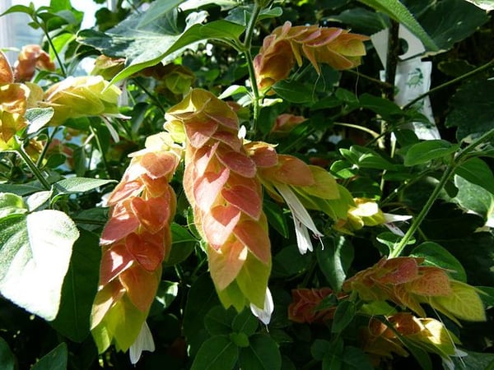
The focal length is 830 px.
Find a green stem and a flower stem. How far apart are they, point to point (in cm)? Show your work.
Green stem: at (423, 211), depth ≈ 29.7 cm
Flower stem: at (33, 168), depth ≈ 30.5 cm
Difference across the image ≈ 14.3 cm
Depth difference = 30.5 - 29.7 = 0.8 cm
Distance = sqrt(difference across the image^2 + depth difference^2) = sqrt(14.3^2 + 0.8^2) = 14.3 cm
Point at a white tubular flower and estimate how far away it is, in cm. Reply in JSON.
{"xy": [299, 219], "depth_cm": 27.8}
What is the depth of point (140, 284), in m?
0.252
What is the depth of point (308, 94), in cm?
34.8
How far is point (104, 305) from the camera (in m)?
0.248
